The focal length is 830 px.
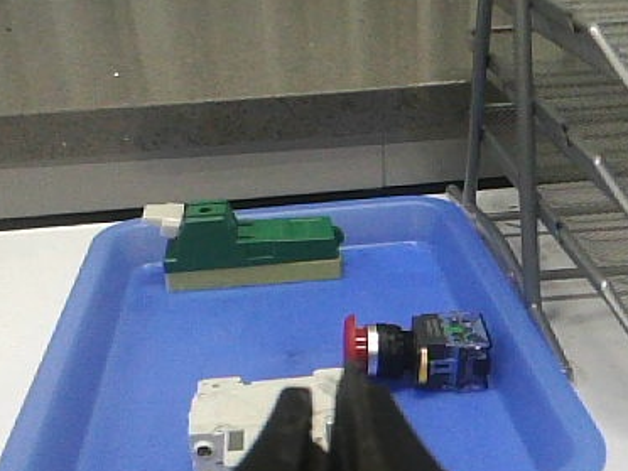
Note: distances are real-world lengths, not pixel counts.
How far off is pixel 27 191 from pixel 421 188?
1.056 feet

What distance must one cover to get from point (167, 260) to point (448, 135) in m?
0.27

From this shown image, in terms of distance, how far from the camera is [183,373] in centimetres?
46.6

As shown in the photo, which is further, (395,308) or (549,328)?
(395,308)

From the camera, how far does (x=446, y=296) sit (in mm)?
531

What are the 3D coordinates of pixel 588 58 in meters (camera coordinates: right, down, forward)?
(0.130, -0.084, 0.392)

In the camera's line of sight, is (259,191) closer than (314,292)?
No

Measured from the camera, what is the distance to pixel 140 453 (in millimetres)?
404

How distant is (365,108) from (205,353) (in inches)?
10.60

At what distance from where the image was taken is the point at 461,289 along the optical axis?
0.51 meters

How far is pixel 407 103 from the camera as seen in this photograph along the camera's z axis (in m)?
0.67

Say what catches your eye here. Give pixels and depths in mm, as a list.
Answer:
- blue tray (64, 446): 395 mm

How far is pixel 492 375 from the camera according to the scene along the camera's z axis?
440 millimetres

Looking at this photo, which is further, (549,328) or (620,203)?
(549,328)

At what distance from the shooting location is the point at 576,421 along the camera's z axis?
14.21 inches

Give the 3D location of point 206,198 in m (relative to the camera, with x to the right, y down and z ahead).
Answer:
(-0.089, -0.031, 0.691)

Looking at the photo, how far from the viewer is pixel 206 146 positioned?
0.67m

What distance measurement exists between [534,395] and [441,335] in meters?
0.06
